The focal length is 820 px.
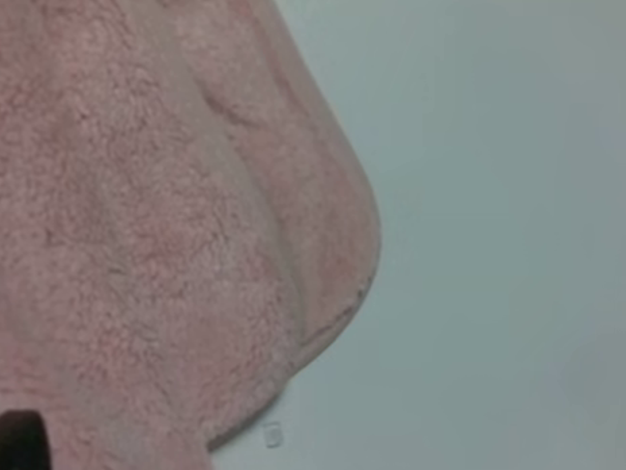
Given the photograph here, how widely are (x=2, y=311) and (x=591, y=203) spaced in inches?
7.52

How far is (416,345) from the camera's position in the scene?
0.25 metres

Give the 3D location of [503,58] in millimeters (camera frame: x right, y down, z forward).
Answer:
(62, -57, 266)

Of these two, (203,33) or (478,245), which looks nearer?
(203,33)

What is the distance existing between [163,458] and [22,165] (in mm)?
72

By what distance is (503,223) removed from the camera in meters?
0.26

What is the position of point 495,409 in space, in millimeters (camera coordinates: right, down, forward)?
(58, 55, 259)

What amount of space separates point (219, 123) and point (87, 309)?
0.226ft

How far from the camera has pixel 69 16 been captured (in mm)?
210

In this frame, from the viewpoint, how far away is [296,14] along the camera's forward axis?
24.3 cm

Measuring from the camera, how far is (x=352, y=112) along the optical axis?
0.25 meters

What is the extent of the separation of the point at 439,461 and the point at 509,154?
100 mm

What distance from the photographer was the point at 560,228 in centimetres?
27.1

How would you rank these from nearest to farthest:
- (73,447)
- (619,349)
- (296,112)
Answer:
(73,447), (296,112), (619,349)

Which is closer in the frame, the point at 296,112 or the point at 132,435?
the point at 132,435

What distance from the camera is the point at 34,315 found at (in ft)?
0.58

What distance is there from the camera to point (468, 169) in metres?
0.26

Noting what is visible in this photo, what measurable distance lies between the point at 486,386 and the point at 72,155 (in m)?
0.14

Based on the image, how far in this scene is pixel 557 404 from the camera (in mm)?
267

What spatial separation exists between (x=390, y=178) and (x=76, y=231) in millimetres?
101

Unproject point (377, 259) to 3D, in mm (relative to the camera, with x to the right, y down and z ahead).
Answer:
(19, 8, 246)

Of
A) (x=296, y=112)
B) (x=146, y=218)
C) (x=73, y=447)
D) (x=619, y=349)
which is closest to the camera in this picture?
(x=73, y=447)

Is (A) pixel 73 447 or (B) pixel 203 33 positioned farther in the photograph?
(B) pixel 203 33
